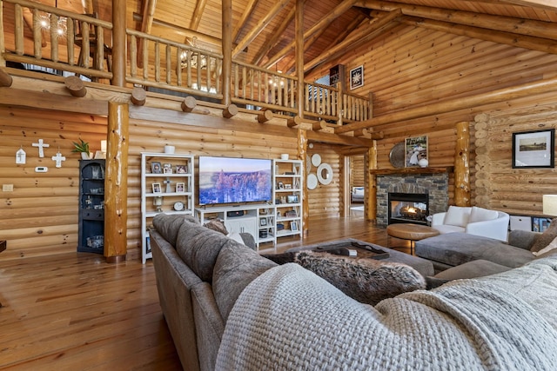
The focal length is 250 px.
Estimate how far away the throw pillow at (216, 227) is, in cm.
231.1
